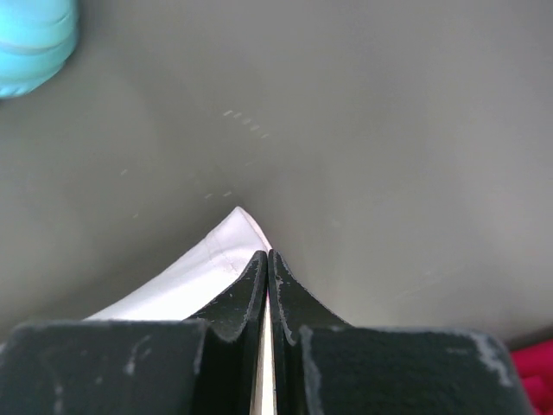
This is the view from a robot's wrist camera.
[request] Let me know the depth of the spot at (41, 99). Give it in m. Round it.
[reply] 0.21 m
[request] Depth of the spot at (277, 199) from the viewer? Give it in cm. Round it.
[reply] 21 cm
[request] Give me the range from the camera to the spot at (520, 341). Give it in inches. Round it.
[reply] 8 in
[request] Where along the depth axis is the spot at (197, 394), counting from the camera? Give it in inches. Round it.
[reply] 1 in
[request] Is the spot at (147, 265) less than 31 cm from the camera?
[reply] Yes
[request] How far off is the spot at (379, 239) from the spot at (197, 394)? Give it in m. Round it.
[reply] 0.19 m
